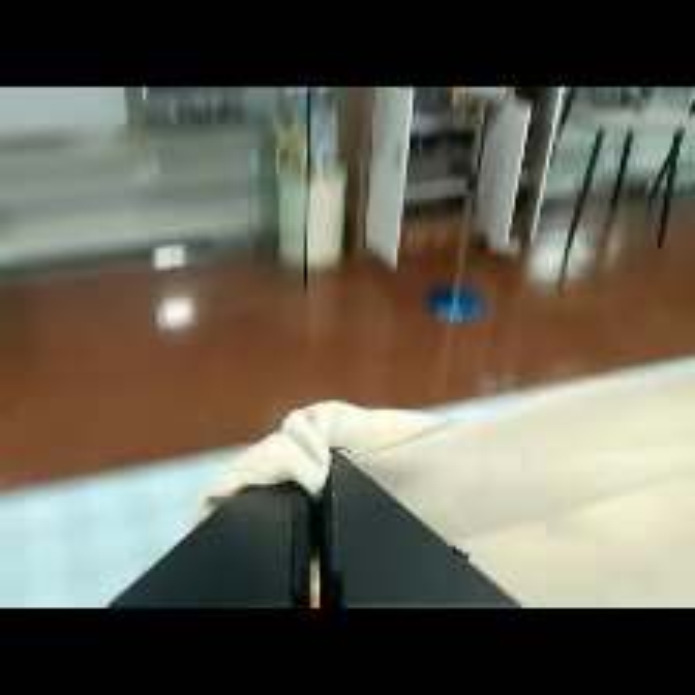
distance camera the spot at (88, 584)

82.5 cm

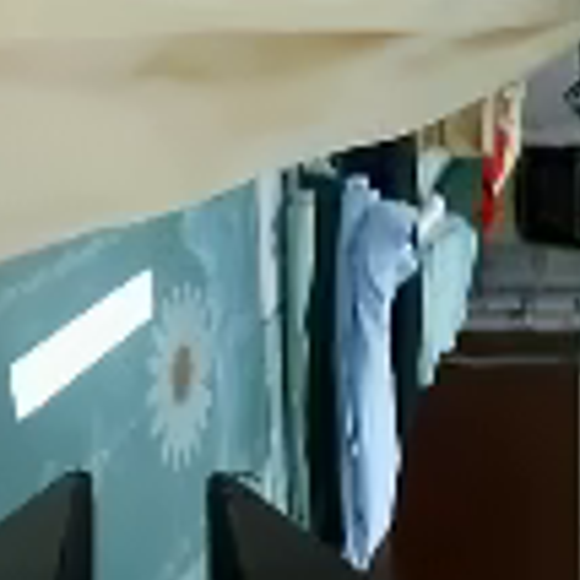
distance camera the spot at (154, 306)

76.1 cm

